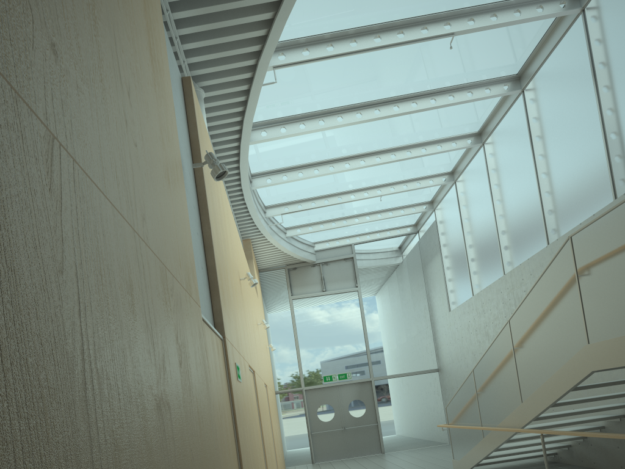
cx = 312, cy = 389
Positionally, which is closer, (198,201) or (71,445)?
(71,445)

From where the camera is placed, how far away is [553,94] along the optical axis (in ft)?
24.3

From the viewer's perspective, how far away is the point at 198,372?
2.51 meters

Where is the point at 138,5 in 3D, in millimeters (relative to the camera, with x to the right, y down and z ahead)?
(-770, -1695, 2290)

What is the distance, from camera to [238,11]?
5063 mm

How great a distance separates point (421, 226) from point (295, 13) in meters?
9.39

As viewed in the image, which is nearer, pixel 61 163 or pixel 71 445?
pixel 71 445

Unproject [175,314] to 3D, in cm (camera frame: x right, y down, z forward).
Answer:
(-57, -31, 216)

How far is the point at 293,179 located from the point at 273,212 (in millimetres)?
1785

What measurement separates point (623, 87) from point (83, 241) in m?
7.07

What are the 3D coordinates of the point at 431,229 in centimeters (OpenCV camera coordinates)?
(314, -422, 1365)

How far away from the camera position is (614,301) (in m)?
4.24

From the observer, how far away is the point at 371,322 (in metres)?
14.8

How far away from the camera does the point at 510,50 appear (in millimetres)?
7464

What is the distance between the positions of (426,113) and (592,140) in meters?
3.04

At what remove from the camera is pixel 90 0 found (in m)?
1.55

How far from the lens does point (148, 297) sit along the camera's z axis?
1.75 m

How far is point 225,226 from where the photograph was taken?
5.37m

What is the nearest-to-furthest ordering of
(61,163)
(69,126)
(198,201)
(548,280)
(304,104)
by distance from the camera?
(61,163) → (69,126) → (198,201) → (548,280) → (304,104)

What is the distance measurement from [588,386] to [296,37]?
17.2ft

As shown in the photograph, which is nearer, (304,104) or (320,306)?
(304,104)

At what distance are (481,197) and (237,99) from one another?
19.1 feet

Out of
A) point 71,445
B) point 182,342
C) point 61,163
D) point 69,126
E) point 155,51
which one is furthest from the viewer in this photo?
point 155,51
